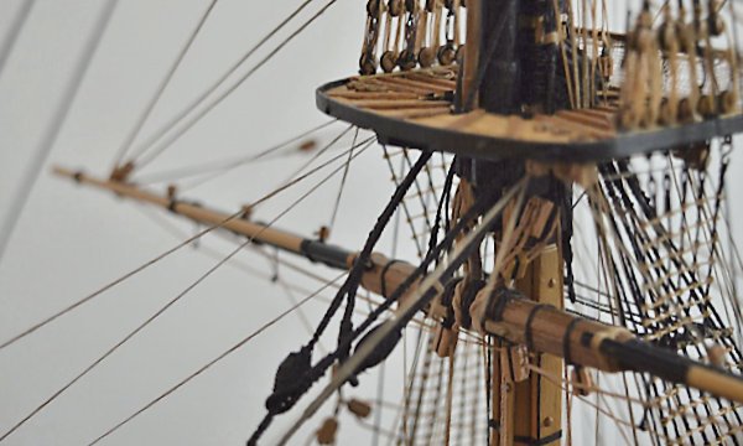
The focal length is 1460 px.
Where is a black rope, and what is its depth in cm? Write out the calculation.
Location: (369, 247)
Edges: (312, 346), (426, 153)
Apparent span = sqrt((426 - 312)^2 + (346 - 153)^2) = 224 px
True span: about 7.0 cm
Distance = focal length * true span / apparent span = 1460 * 7.0 / 224 = 45.6 cm
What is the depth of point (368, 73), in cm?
48.2
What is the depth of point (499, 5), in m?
0.42
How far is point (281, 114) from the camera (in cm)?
58.9
